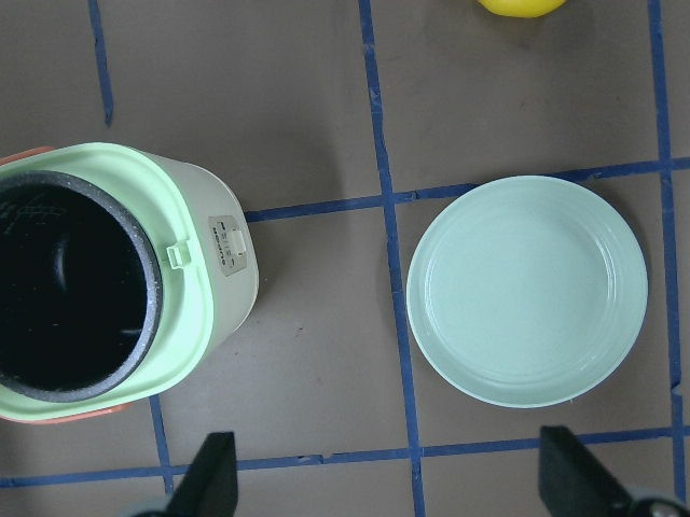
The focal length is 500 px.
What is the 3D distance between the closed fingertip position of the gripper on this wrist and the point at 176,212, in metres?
0.20

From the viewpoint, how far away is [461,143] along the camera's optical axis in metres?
0.44

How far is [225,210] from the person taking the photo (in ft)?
1.27

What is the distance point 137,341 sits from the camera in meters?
0.30

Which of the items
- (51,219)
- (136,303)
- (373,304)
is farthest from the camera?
(373,304)

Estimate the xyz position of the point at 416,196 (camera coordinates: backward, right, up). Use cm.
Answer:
(-44.9, 5.9, 5.3)

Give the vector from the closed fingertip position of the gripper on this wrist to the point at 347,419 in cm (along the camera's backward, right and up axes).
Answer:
(-31.8, -1.4, -9.8)

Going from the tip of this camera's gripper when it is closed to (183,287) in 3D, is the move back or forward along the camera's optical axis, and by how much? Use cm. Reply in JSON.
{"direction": "forward", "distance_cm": 14.6}

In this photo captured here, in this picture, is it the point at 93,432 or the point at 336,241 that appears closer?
the point at 336,241

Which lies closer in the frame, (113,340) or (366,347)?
(113,340)

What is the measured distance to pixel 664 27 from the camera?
1.368 ft

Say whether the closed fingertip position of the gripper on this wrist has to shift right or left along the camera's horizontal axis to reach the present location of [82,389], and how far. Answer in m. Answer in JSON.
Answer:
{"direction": "left", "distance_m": 0.174}

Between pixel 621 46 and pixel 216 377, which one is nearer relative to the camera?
pixel 621 46

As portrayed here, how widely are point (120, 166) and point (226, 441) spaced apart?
0.20m

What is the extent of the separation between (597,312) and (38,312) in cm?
45.6

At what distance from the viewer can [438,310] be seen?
1.469 ft

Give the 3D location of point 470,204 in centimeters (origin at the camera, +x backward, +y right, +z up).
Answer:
(-42.9, 10.2, 4.4)

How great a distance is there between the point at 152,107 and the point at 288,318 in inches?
9.14

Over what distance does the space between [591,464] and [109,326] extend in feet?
1.26

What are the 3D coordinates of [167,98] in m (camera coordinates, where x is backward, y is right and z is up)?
(-0.456, -0.168, 0.144)

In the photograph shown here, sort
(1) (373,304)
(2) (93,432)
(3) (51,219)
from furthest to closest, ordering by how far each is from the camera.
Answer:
1. (2) (93,432)
2. (1) (373,304)
3. (3) (51,219)

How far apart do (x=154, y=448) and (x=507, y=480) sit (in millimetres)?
346

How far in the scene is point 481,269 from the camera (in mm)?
443

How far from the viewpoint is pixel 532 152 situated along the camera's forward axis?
0.44 meters

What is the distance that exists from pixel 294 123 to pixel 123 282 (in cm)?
20.3

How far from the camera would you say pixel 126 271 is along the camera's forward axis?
42.0 centimetres

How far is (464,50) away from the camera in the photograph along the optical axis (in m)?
0.43
